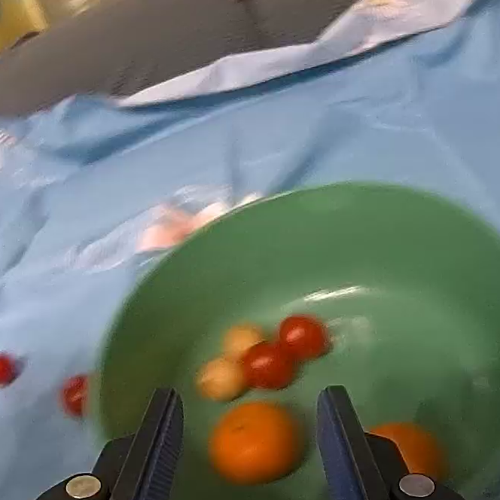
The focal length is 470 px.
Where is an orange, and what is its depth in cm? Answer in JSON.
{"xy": [257, 442], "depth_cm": 20.7}
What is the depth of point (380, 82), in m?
0.457
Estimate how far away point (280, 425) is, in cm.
21.1
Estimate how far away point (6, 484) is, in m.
0.267
